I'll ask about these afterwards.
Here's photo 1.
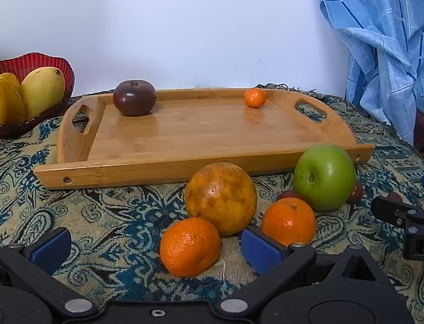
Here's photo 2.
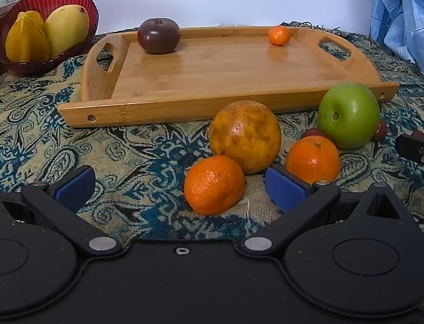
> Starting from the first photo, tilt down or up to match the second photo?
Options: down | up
down
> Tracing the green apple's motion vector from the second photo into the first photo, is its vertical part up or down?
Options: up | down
down
